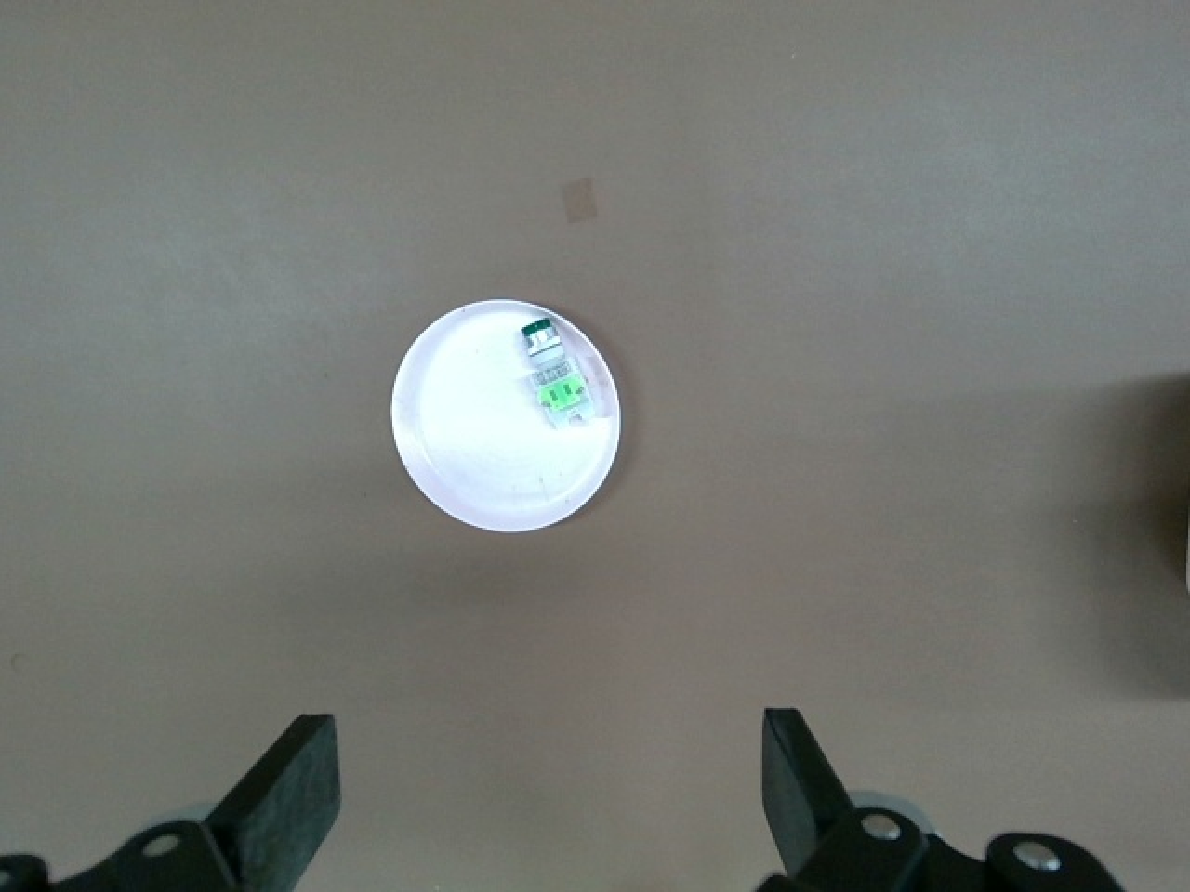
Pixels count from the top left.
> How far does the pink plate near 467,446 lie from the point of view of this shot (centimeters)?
around 59.1 centimeters
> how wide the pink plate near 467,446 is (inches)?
around 7.3 inches
